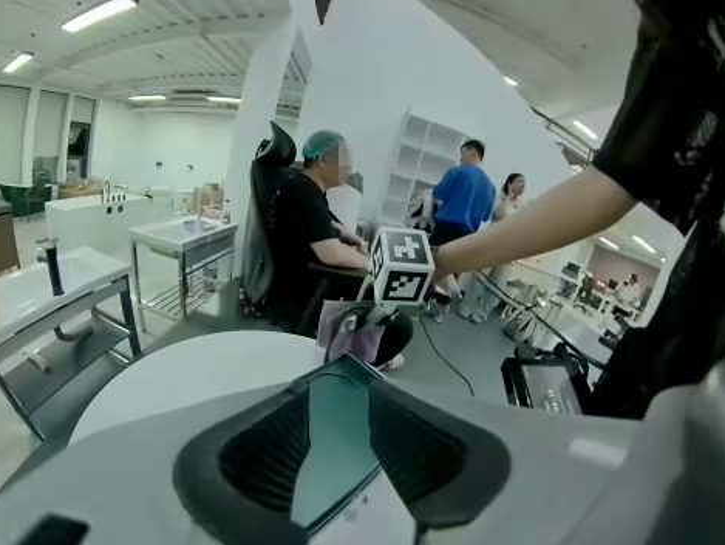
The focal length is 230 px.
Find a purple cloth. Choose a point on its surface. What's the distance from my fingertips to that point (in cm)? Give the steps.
Where the fingertips would meet: at (355, 372), depth ≈ 11.0 cm
Purple cloth: at (360, 342), depth ≈ 42.3 cm
Ahead = object depth - fingertip depth = 42.3 - 11.0 = 31.3 cm
Right of the fingertips ≈ 3.1 cm
Down from the fingertips ≈ 9.2 cm
Straight-line distance = √(ahead² + right² + down²) = √(31.3² + 3.1² + 9.2²) = 32.8 cm
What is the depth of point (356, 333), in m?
0.413
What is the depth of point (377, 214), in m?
2.493
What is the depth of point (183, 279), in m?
1.279
